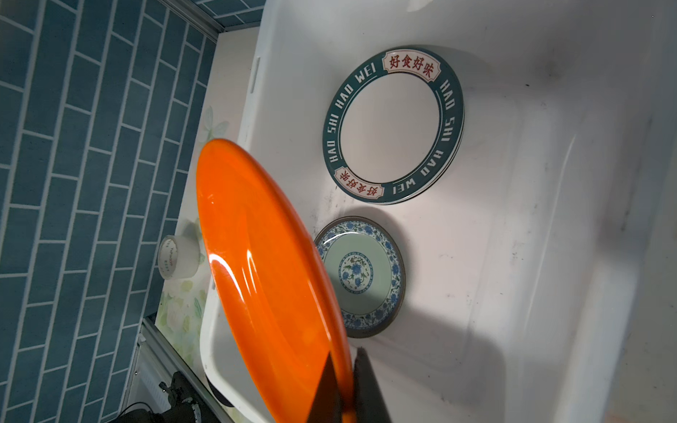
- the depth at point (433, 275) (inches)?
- 11.4 inches
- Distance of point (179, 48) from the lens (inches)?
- 23.6 inches
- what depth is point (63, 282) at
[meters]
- 0.528 meters
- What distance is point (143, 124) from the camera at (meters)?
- 0.579 meters
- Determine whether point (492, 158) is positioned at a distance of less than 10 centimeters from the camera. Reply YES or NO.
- NO
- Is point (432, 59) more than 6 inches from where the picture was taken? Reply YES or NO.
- YES
